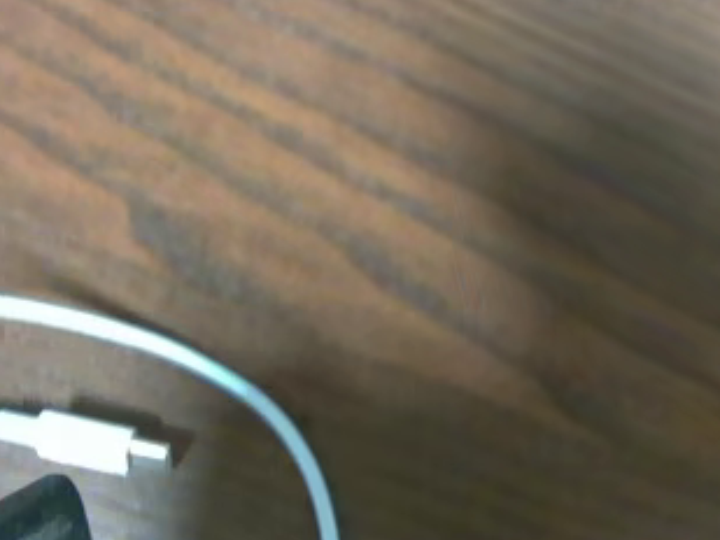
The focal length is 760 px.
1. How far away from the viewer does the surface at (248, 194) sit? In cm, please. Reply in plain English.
The z-distance from the camera to the surface at (248, 194) is 16.7 centimetres.
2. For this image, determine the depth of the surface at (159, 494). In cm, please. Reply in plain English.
The surface at (159, 494) is at a depth of 14.8 centimetres.
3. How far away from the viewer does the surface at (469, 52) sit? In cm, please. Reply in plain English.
The depth of the surface at (469, 52) is 18.2 centimetres.
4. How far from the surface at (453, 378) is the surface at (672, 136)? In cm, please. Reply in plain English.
A straight line from the surface at (672, 136) to the surface at (453, 378) would be 8.3 centimetres long.
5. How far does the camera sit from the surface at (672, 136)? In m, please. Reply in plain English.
Looking through the camera, the surface at (672, 136) is about 0.179 metres away.
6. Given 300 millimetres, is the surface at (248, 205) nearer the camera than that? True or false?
true
